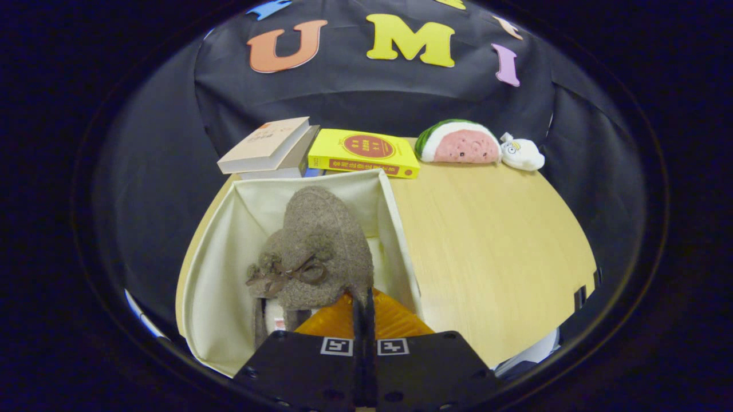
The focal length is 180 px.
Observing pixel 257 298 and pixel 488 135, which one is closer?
pixel 257 298

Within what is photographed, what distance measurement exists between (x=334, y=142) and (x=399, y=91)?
414 mm

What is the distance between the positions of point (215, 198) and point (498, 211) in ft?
2.511

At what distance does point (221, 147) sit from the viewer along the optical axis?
24.93 inches

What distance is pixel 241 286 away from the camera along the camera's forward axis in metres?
0.174

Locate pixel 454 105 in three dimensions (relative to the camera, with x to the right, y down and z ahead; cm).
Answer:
(35.7, -51.8, 61.7)

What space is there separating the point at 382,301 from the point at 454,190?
392mm

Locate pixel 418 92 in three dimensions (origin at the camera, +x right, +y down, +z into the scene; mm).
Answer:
(188, -537, 579)

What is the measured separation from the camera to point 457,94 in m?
0.570

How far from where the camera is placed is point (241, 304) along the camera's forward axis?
0.160 m

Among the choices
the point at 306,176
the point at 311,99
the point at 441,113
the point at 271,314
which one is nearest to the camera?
the point at 271,314

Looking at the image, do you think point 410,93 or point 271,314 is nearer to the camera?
point 271,314

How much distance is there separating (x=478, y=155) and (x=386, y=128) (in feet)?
1.317

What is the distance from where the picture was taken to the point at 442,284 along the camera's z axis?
0.840 ft

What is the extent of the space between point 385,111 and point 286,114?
407mm

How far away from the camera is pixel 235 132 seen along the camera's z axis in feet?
1.961

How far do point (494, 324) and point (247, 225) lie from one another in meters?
0.422

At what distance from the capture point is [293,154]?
0.382 meters

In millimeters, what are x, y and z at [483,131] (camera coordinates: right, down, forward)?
(340, -273, 441)

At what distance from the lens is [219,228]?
0.158 meters

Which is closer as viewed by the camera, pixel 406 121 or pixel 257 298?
pixel 257 298

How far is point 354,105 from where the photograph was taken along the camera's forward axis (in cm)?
61.2

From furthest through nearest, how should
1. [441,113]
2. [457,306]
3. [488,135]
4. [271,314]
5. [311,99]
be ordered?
[441,113] > [311,99] > [488,135] > [457,306] > [271,314]
